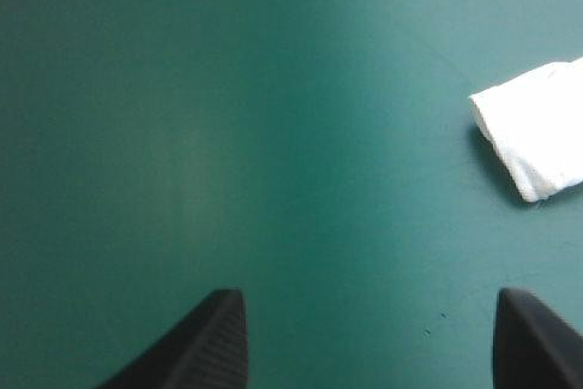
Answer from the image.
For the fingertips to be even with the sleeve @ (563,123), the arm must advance 10.9 inches.
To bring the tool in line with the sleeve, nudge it right.
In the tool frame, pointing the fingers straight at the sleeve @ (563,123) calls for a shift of 5.1 inches to the right and 1.4 inches down.
